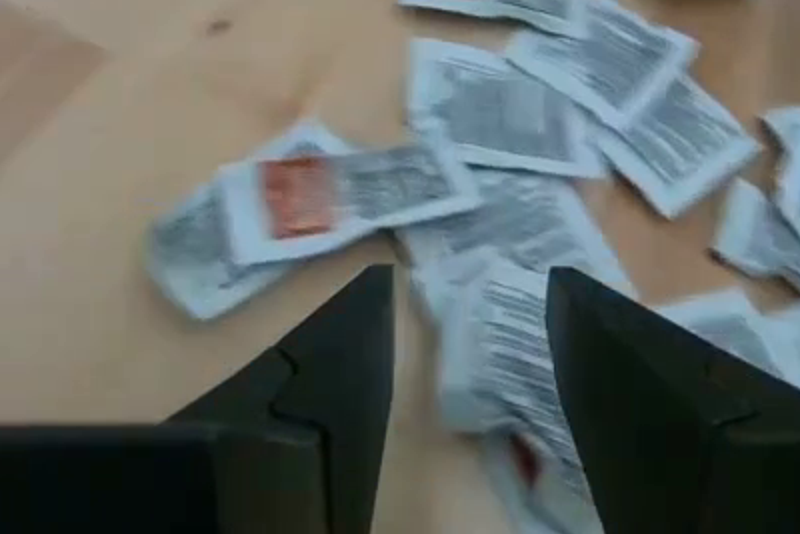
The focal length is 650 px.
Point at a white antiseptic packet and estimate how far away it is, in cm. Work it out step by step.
Position in the image: (305, 205)
Opposite edges: (227, 216), (473, 181)
Apparent size = √((473 − 227)² + (216 − 181)²) = 248 px
True size ≈ 6.2 cm
Distance = focal length × true size / apparent size = 650 × 6.2 / 248 = 16.2 cm
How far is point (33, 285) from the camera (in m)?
0.13
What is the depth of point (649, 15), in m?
0.23
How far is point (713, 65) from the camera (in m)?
0.23
